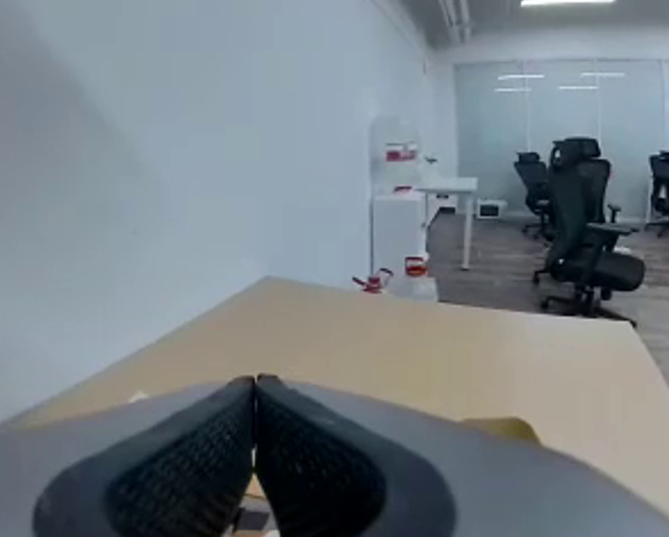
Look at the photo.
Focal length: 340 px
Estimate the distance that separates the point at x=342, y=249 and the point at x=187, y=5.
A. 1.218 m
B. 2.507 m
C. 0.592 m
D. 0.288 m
A. 1.218 m

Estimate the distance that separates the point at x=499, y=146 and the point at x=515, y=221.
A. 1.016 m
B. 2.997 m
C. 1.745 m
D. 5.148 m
A. 1.016 m

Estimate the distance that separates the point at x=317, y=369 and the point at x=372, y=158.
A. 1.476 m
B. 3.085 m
A. 1.476 m

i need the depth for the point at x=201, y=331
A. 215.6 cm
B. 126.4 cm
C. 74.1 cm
C. 74.1 cm

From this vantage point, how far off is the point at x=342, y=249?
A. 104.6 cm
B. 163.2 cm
B. 163.2 cm

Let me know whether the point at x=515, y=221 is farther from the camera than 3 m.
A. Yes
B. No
A. Yes

